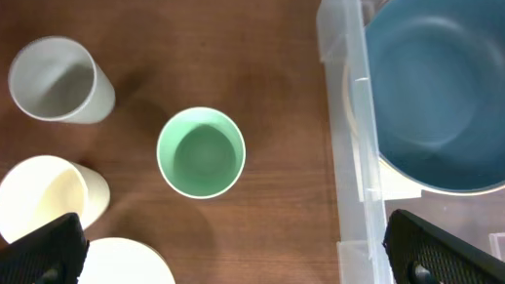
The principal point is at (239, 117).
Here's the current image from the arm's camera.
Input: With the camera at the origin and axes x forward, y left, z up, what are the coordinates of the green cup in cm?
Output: (35.2, 4.0, -4.0)
